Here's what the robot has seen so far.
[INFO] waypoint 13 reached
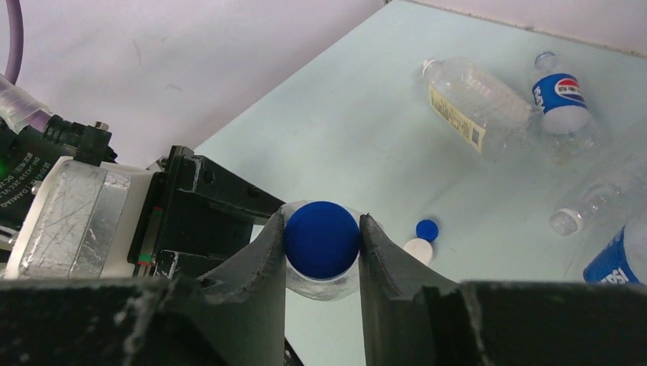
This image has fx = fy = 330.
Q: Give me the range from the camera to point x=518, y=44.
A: 63.3 cm
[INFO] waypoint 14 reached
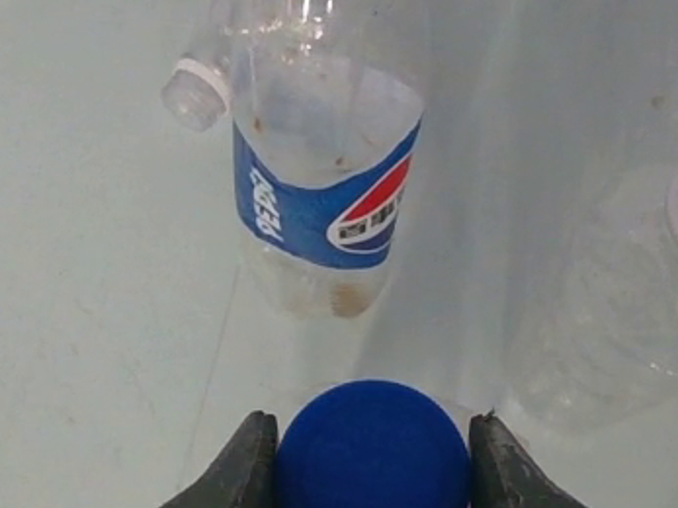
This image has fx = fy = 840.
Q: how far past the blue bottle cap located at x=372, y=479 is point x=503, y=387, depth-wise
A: 25.9 cm
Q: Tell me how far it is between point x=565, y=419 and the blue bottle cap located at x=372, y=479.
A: 27.0 cm
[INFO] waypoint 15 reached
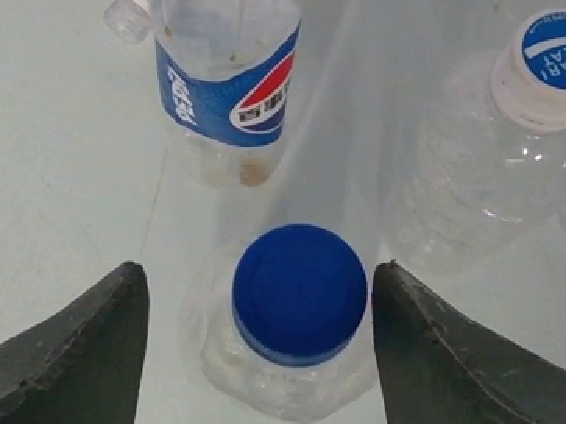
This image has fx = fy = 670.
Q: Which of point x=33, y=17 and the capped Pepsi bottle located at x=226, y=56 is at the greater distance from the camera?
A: point x=33, y=17
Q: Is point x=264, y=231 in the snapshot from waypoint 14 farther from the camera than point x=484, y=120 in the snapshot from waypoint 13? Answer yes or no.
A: no
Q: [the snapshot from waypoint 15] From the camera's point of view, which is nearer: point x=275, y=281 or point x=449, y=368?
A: point x=449, y=368
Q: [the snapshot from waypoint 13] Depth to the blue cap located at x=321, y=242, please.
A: 12.2 cm
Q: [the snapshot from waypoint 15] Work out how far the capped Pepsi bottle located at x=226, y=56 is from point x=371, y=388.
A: 20.4 cm
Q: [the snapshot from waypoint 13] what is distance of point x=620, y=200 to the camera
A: 36.8 cm
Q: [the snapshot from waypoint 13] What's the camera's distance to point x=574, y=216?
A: 37.7 cm
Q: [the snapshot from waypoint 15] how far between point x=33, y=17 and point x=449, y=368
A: 40.7 cm
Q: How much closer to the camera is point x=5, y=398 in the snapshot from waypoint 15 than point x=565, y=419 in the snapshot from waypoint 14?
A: 29.3 cm
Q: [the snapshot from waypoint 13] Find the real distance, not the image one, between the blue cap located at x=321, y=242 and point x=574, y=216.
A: 38.6 cm
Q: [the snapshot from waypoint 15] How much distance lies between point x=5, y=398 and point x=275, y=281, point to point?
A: 6.9 cm
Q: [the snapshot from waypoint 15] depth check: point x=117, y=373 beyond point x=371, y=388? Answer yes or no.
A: no
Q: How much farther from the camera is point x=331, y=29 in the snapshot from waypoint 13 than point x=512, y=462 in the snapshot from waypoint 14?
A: 73.4 cm
